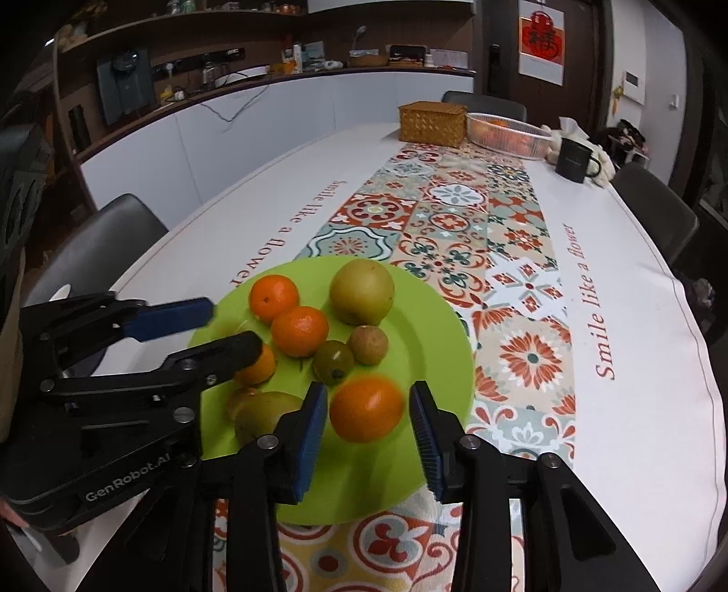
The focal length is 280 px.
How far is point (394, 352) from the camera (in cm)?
20.5
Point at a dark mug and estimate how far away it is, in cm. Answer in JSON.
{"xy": [574, 157], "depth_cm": 44.4}
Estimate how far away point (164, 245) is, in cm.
36.3
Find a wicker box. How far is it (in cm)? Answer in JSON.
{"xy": [426, 122], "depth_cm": 56.1}
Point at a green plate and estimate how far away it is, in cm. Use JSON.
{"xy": [357, 479], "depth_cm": 13.8}
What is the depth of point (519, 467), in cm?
6.7
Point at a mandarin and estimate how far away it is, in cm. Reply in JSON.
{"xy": [299, 329], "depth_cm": 18.5}
